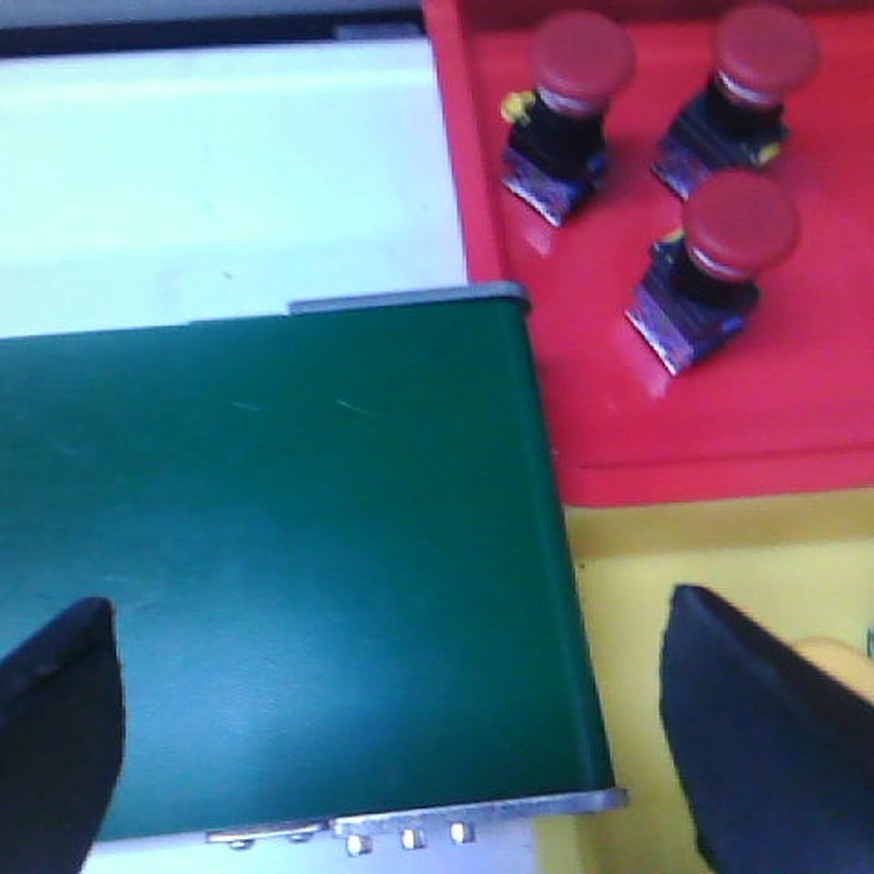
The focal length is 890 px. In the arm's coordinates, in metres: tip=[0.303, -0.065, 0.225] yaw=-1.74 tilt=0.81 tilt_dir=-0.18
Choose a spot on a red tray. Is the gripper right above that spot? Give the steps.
Red tray: at (831, 348)
Where the gripper would land: (408, 764)
Error right in the image ≈ 0.175 m
Error up in the image ≈ 0.159 m
Image right, in the arm's axes = (cos(yaw), sin(yaw)) = (cos(-1.74), sin(-1.74)) = (-0.168, -0.986)
Image up, in the arm's axes = (-sin(yaw), cos(yaw)) = (0.986, -0.168)
Move = error right × image right + error up × image up = 0.175 × (-0.168, -0.986) + 0.159 × (0.986, -0.168) = (0.127, -0.199) m
New position = tip + move = (0.303, -0.065) + (0.127, -0.199) = (0.430, -0.264) m
Distance to move = √(0.127² + (-0.199)²) = 0.236 m
Lined up (within 0.02 m)? 0.236 ≥ 0.02, so no
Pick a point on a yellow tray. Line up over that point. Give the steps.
Yellow tray: at (721, 548)
Where the gripper would land: (408, 764)
Error right in the image ≈ 0.118 m
Error up in the image ≈ 0.077 m
Image right, in the arm's axes = (cos(yaw), sin(yaw)) = (cos(-1.74), sin(-1.74)) = (-0.168, -0.986)
Image up, in the arm's axes = (-sin(yaw), cos(yaw)) = (0.986, -0.168)
Move = error right × image right + error up × image up = 0.118 × (-0.168, -0.986) + 0.077 × (0.986, -0.168) = (0.056, -0.129) m
New position = tip + move = (0.303, -0.065) + (0.056, -0.129) = (0.359, -0.194) m
Distance to move = √(0.056² + (-0.129)²) = 0.141 m
Already lined up (within 0.02 m)? 0.141 ≥ 0.02, so no
